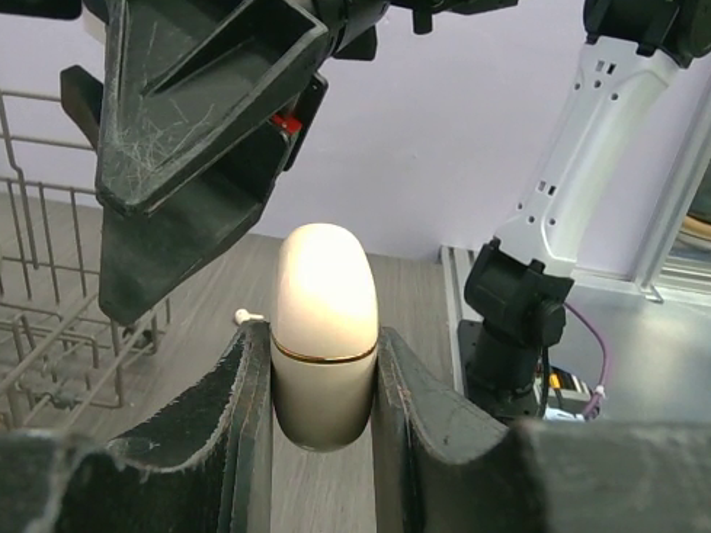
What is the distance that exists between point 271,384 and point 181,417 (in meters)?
0.033

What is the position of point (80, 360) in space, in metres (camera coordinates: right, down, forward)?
(-0.259, 0.089, 0.528)

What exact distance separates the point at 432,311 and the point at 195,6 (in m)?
0.560

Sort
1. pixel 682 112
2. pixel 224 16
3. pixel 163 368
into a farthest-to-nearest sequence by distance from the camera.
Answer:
pixel 682 112, pixel 163 368, pixel 224 16

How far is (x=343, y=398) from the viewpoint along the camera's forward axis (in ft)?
0.380

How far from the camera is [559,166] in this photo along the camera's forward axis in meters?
0.483

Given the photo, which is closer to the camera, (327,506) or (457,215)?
(327,506)

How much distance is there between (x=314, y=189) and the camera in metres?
0.836

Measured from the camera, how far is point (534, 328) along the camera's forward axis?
50.9 cm

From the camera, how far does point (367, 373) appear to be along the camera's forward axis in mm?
118

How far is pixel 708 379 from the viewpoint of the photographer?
2.165 ft

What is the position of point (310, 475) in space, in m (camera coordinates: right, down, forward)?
(-0.036, 0.167, 0.455)

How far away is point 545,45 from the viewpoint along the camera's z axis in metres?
0.729

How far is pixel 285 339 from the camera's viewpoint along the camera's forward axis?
0.370ft

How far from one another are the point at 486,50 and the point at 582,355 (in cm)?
39.9

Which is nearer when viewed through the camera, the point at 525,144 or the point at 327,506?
the point at 327,506

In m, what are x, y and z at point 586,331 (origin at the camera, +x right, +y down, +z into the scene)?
(0.286, 0.081, 0.715)

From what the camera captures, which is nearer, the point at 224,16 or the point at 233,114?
the point at 233,114

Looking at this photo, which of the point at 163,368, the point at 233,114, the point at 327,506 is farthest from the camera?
the point at 163,368

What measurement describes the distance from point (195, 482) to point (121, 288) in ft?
0.496

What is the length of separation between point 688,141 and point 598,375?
35.0 cm

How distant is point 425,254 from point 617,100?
1.482 feet

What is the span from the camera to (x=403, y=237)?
868 mm
